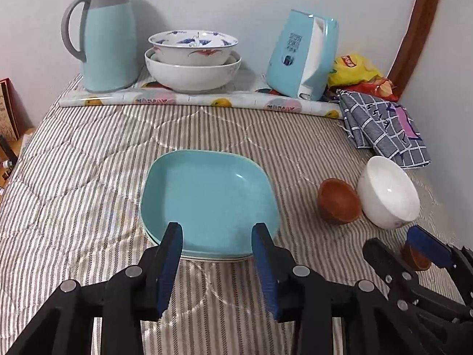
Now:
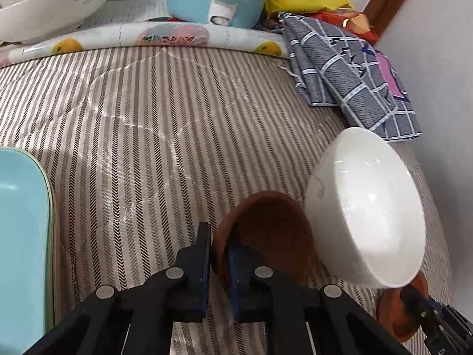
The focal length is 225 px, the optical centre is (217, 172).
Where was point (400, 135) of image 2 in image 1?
[414, 163]
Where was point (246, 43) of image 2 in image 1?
[320, 111]
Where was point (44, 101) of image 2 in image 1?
[221, 135]
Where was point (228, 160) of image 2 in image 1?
[322, 173]
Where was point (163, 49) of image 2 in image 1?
[276, 113]
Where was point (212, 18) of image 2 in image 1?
[300, 94]
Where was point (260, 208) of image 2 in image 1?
[341, 188]
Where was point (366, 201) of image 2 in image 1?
[387, 194]
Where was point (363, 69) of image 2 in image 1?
[387, 122]
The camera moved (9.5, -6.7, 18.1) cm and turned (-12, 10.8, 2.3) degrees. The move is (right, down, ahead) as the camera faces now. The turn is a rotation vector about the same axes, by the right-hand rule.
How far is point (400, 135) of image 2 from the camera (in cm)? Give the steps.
In image 1: (414, 163)
Lens distortion: too large to triangulate
Depth by eye ~ 27.3 cm
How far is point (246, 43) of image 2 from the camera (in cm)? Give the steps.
In image 1: (320, 111)
Lens distortion: too large to triangulate
Depth by eye ~ 24.1 cm
